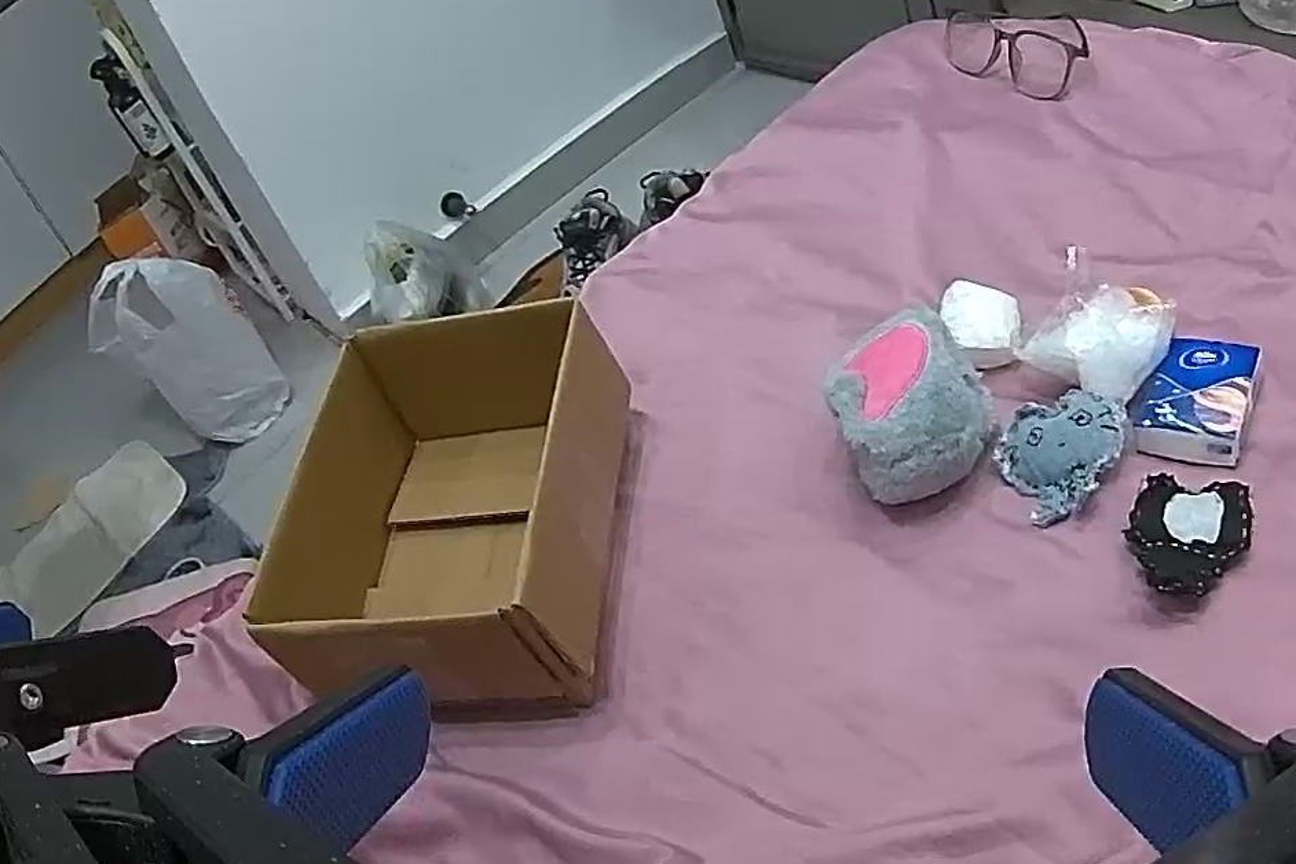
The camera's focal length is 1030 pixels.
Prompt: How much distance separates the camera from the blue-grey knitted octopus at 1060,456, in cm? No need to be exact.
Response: 48 cm

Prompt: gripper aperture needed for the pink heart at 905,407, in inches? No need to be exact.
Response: 3 in

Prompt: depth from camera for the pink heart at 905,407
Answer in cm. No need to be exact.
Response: 47 cm

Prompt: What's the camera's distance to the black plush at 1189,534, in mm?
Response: 416 mm

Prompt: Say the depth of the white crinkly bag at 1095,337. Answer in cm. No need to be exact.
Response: 50 cm

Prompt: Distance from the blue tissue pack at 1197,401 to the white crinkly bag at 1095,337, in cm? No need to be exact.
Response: 6 cm

